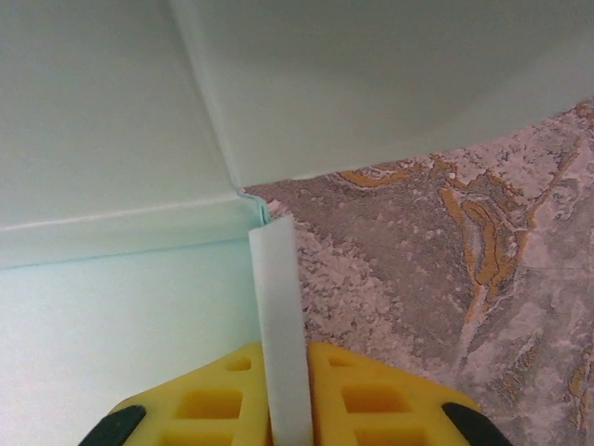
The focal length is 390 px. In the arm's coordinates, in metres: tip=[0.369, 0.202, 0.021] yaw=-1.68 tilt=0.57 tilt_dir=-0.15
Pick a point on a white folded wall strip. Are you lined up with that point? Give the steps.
White folded wall strip: at (282, 326)
Spot straight below the gripper: (295, 364)
Offset right in the image ≈ -0.002 m
Offset up in the image ≈ 0.013 m
Image right, in the arm's axes = (cos(yaw), sin(yaw)) = (cos(-1.68), sin(-1.68)) = (-0.109, -0.994)
Image up, in the arm's axes = (-sin(yaw), cos(yaw)) = (0.994, -0.109)
Move = offset right · image right + offset up · image up = -0.002 · (-0.109, -0.994) + 0.013 · (0.994, -0.109) = (0.013, 0.001) m
Target = tip + move = (0.369, 0.202) + (0.013, 0.001) = (0.382, 0.203) m
Length of the move = √(0.013² + 0.001²) = 0.013 m
Lined up (within 0.02 m)? 0.013 < 0.02, so yes
